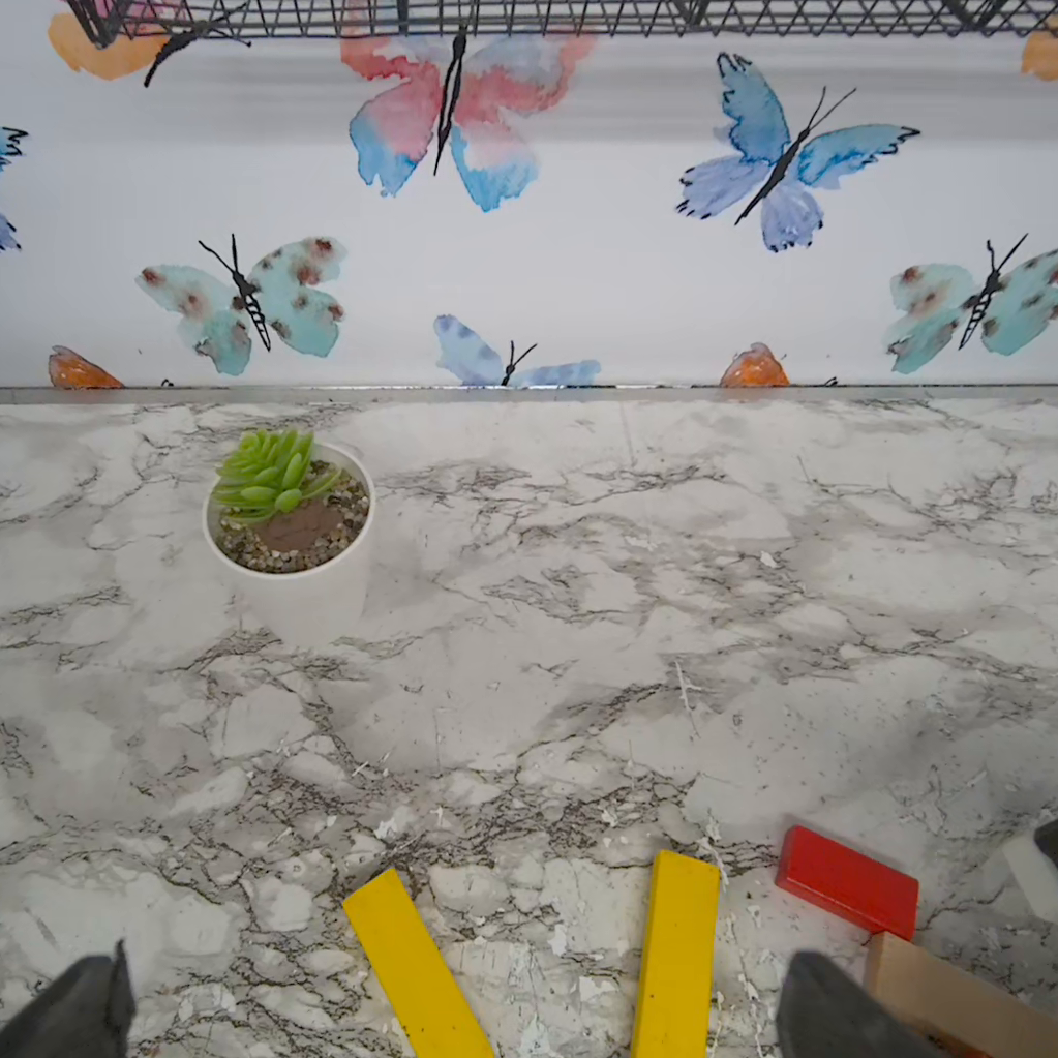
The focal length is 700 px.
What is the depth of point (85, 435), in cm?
51.5
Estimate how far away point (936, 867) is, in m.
0.362
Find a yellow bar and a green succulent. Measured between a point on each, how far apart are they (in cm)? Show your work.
Yellow bar: at (445, 1033), depth: about 31.1 cm
Green succulent: at (266, 482), depth: about 35.2 cm
Gap in the image plane: about 25.3 cm
Depth gap = 35.2 - 31.1 = 4.1 cm
Straight-line distance = sqrt(gap in the image plane^2 + depth gap^2) = sqrt(25.3^2 + 4.1^2) = 25.6 cm
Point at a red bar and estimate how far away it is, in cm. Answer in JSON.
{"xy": [838, 878], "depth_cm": 34.4}
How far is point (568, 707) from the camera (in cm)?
40.7
